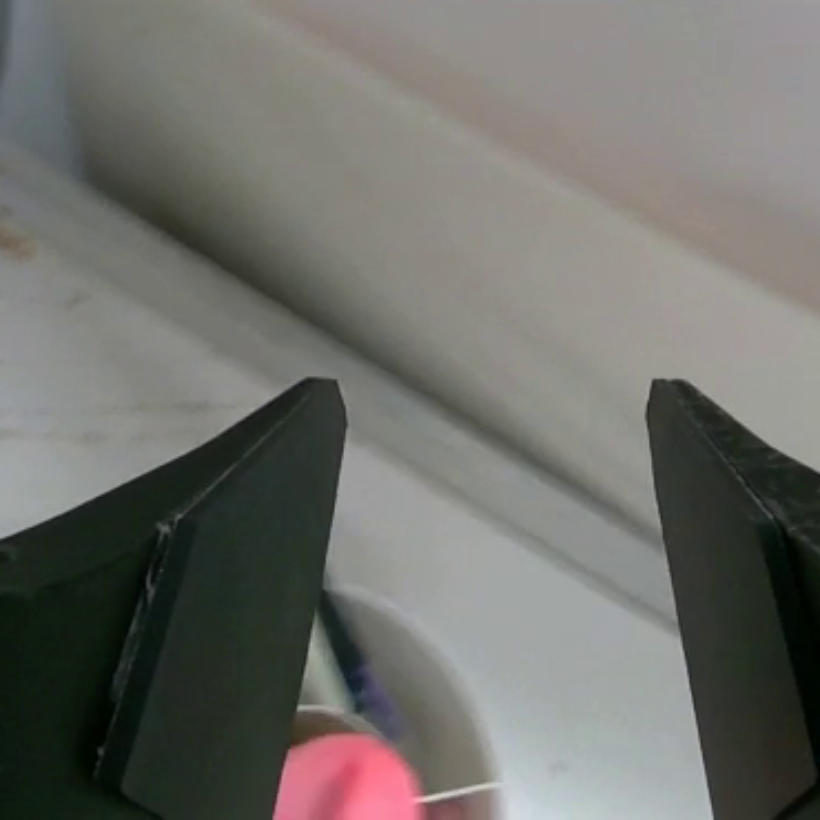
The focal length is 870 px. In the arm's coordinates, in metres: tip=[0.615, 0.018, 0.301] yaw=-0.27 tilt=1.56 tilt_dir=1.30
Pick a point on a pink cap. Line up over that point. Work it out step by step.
Pink cap: pixel (340, 776)
Spot straight below the gripper: (164, 719)
Offset right in the image ≈ 0.021 m
Offset up in the image ≈ -0.041 m
Image right, in the arm's axes = (cos(yaw), sin(yaw)) = (cos(-0.27), sin(-0.27)) = (0.964, -0.267)
Image up, in the arm's axes = (-sin(yaw), cos(yaw)) = (0.267, 0.964)
Move = offset right × image right + offset up × image up = 0.021 × (0.964, -0.267) + (-0.041) × (0.267, 0.964) = (0.009, -0.045) m
New position = tip + move = (0.615, 0.018) + (0.009, -0.045) = (0.624, -0.027) m
Length of the move = √(0.009² + (-0.045)²) = 0.046 m
Lined up before moving (within 0.02 m)? 0.046 ≥ 0.02, so no
